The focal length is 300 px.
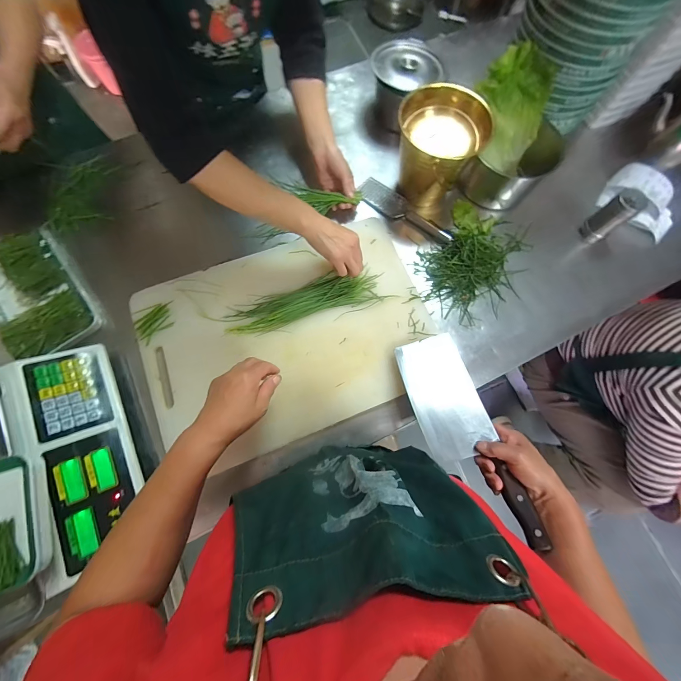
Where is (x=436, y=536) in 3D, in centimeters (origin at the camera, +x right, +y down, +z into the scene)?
(7.5, 15.3, 23.7)

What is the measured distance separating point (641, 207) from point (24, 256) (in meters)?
1.067

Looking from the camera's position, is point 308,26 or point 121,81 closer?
point 121,81

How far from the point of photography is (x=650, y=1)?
46.1cm

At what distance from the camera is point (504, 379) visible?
4.169 ft

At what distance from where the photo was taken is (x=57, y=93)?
637 mm

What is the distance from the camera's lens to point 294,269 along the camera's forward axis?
0.553m

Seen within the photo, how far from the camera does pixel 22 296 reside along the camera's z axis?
20.33 inches

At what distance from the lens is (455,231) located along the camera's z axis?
1.954 feet

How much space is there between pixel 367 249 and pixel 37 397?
0.553m

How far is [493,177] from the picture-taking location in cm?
58.2

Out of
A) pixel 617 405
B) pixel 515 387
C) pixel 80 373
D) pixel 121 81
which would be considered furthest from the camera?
pixel 515 387

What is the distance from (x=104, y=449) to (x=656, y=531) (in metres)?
1.979

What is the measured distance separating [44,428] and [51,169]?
0.520 metres

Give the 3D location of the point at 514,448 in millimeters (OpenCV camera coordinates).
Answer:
(228, 141, 399)

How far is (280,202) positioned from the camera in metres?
0.447

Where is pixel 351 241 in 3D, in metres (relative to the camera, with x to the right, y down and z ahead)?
(0.017, -0.158, 0.486)

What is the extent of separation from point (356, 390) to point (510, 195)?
1.639ft

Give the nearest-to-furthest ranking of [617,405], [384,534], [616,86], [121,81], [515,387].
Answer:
[384,534]
[121,81]
[616,86]
[617,405]
[515,387]

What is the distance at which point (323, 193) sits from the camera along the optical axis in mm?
587

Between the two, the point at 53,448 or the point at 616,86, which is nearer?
the point at 53,448

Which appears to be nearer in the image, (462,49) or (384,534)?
(384,534)

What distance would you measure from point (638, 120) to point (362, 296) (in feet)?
2.675
